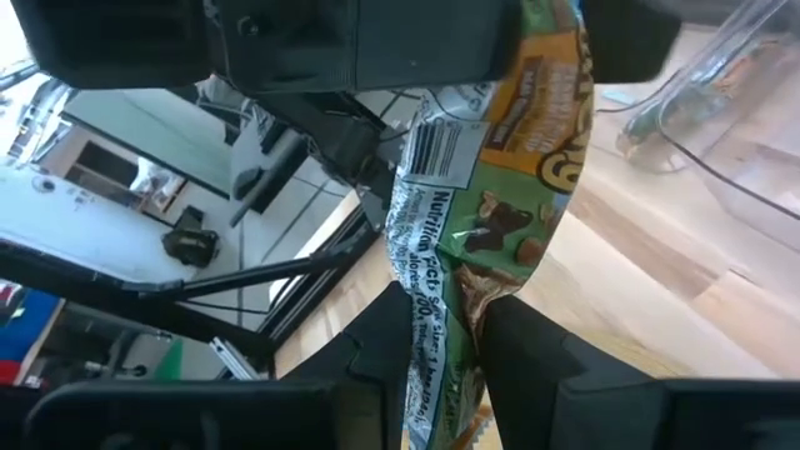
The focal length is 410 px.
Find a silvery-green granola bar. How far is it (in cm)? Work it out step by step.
Location: (454, 239)
Endpoints: (394, 183), (547, 247)
Span in the image = √((547 - 394)² + (247 - 183)²) = 166 px
True span ≈ 3.6 cm
Distance = focal length × true span / span in the image = 410 × 3.6 / 166 = 8.9 cm
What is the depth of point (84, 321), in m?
3.546
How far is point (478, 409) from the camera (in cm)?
9.5
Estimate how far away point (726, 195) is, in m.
0.319
